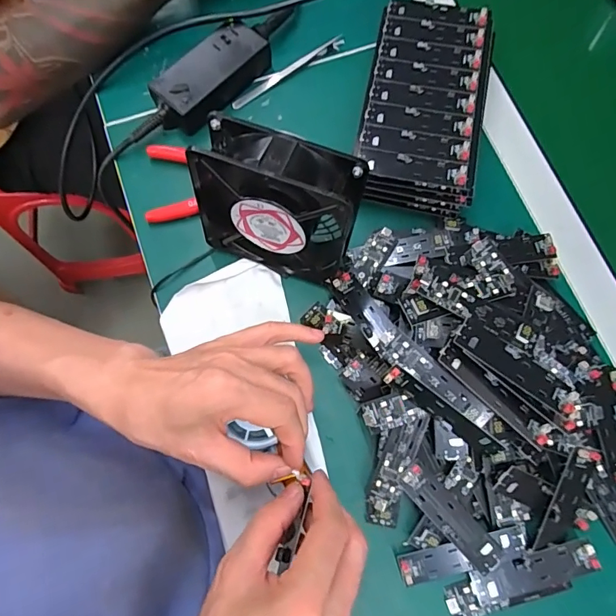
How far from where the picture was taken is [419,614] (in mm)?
334

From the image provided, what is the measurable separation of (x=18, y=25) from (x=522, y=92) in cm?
65.8

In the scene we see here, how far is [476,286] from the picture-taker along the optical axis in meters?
0.345

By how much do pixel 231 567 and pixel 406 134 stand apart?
0.349 meters

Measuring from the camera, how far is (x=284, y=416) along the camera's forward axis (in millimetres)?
274

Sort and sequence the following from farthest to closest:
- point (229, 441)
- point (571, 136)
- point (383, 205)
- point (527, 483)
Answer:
point (571, 136) > point (383, 205) > point (527, 483) > point (229, 441)

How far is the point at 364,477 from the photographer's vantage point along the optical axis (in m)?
0.351

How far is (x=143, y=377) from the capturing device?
0.970ft

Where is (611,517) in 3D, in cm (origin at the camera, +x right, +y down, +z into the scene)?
(23.1, 16.0, 34.5)

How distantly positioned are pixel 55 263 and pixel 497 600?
1.057 m

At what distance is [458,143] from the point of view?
0.387 metres

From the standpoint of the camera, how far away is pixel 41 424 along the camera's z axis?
0.417 metres

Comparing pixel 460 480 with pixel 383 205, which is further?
pixel 383 205

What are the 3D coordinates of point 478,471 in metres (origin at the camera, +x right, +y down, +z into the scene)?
(0.125, 0.120, 0.332)

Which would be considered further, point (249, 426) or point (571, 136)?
point (571, 136)

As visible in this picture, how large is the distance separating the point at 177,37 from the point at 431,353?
40.1cm

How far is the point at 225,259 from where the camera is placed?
0.407 metres

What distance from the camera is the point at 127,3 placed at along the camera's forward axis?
42.4 cm

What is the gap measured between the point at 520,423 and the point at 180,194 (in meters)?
0.339

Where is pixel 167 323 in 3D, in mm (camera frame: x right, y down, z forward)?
(-121, 14, 391)

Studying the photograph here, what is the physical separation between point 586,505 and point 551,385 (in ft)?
0.356

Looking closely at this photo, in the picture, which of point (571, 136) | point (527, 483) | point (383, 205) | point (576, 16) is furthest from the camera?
point (571, 136)

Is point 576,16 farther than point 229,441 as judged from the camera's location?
Yes
